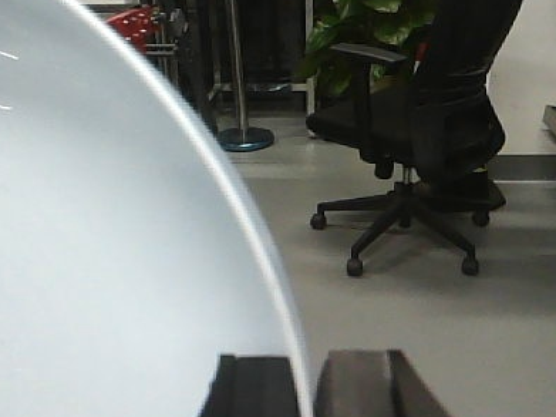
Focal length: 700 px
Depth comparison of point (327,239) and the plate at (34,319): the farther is point (327,239).
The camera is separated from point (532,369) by one hundred eighty centimetres.
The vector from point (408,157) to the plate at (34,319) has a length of two hundred seven centimetres.
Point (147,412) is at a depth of fourteen centimetres.
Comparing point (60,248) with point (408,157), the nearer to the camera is point (60,248).
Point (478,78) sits two hundred nineteen centimetres from the camera.
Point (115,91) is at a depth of thirteen centimetres.
